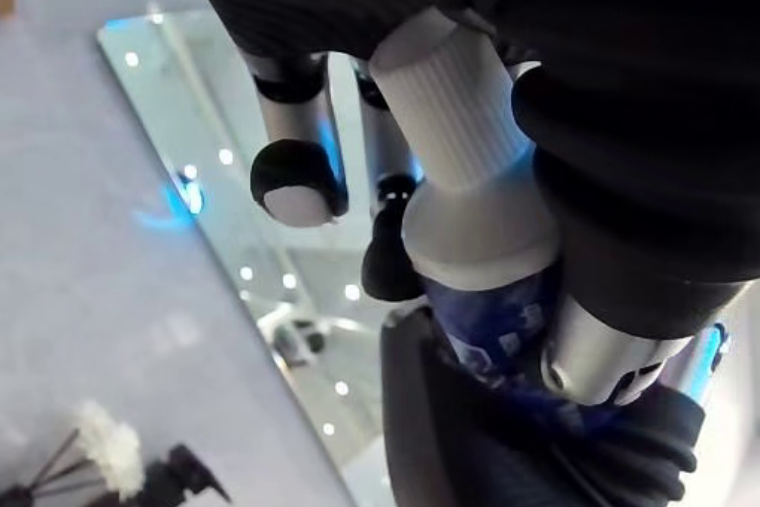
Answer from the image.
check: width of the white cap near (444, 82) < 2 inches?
yes
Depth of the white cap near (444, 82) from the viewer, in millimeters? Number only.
82
